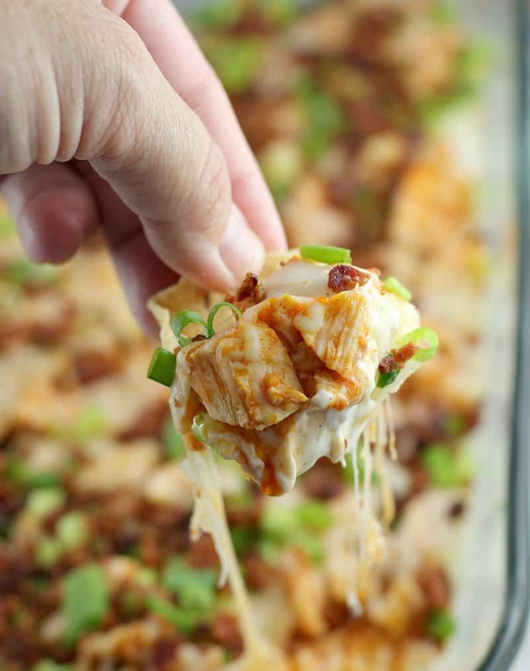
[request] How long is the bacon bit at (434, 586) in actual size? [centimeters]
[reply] 1.1
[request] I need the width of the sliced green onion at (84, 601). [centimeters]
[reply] 1.2
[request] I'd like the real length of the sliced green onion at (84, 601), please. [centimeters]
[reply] 2.1
